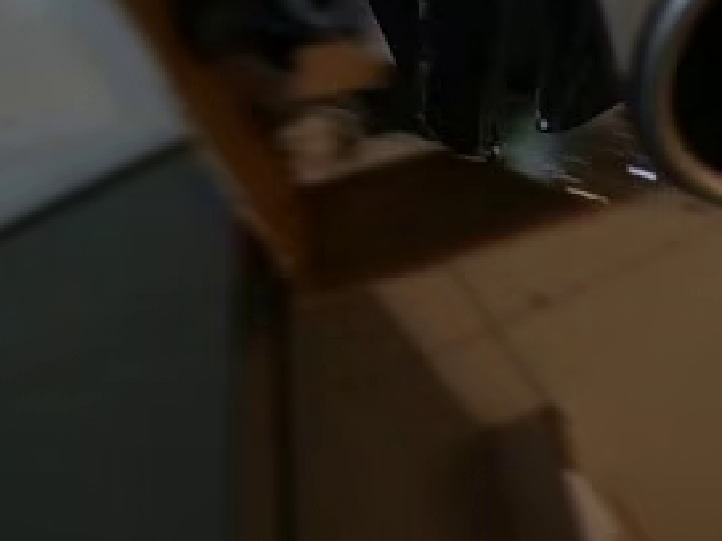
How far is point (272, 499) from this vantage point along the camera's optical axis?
0.644 metres

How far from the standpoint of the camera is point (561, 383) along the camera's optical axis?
116.0cm

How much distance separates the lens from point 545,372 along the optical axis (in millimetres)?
1146

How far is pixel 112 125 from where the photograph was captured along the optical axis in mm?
897

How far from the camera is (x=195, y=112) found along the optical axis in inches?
27.76

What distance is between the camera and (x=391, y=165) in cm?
87.8

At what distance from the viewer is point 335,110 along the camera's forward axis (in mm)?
816

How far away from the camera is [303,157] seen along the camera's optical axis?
0.875 m

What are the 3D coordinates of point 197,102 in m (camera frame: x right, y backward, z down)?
(-0.111, -0.717, -0.115)

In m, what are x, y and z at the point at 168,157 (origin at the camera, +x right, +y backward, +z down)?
(-0.163, -0.891, -0.095)

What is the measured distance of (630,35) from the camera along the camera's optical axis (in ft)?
0.251

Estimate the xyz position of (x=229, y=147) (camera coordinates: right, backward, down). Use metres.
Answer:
(-0.094, -0.753, -0.088)
